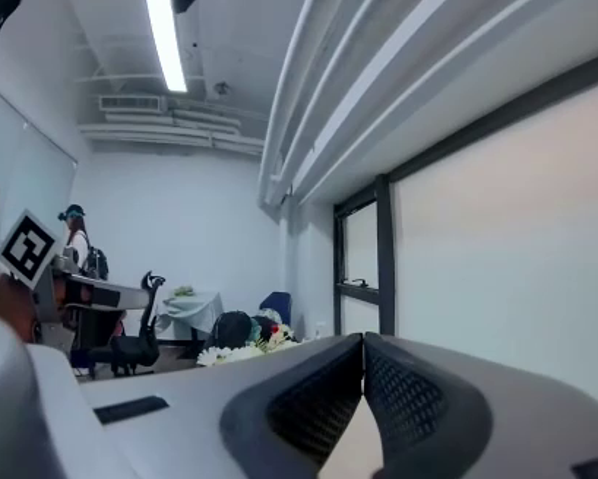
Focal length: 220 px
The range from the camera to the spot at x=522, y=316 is 52.1 cm.
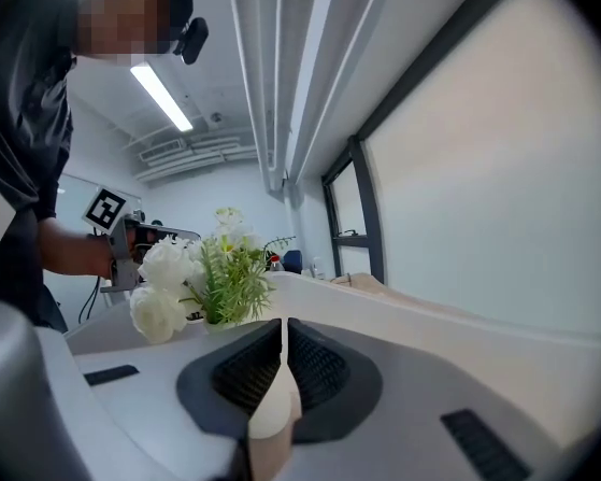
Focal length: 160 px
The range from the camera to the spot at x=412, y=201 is 84.8 cm.
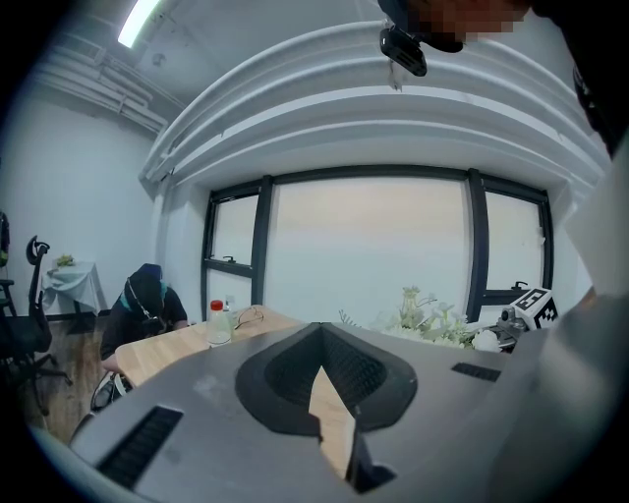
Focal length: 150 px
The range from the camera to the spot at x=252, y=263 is 121.2 cm.
